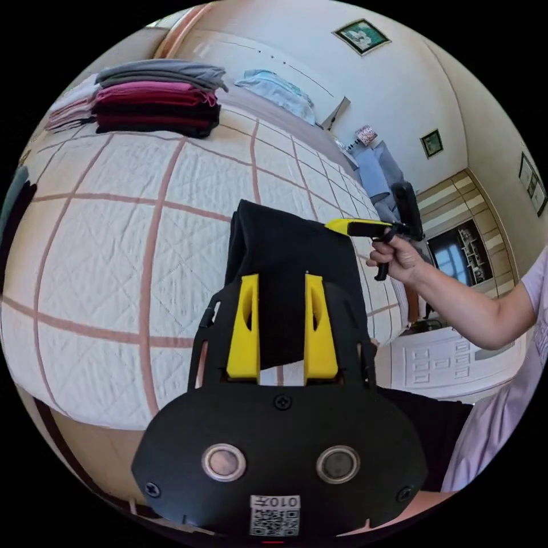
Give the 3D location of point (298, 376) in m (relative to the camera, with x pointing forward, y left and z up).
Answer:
(0.214, -0.032, -0.144)

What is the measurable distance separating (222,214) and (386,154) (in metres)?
2.345

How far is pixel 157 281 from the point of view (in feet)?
0.469

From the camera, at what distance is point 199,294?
6.56 inches

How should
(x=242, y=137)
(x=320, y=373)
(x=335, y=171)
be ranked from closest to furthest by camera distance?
(x=320, y=373), (x=242, y=137), (x=335, y=171)

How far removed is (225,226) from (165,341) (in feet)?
0.536

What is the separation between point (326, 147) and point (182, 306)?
1.107 m

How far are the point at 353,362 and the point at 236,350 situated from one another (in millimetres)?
55

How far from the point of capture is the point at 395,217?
207.0 centimetres

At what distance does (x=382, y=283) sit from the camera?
499mm

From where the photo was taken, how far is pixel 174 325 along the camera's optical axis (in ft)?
0.467

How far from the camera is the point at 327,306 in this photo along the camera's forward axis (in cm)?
9.2

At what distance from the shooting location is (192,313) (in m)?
0.157

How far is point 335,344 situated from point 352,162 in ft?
6.714

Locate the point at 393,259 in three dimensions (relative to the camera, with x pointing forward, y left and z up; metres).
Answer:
(0.248, -0.214, 0.038)

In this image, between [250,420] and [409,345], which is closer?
[250,420]

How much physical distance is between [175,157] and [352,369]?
0.346 meters

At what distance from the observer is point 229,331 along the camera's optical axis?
0.257 feet

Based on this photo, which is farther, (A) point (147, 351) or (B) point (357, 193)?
(B) point (357, 193)

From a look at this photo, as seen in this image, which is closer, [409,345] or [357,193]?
[357,193]

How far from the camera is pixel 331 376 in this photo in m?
0.060

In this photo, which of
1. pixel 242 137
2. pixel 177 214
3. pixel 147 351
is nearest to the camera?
pixel 147 351

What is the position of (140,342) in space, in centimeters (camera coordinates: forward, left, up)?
(11.6, 13.5, -6.1)
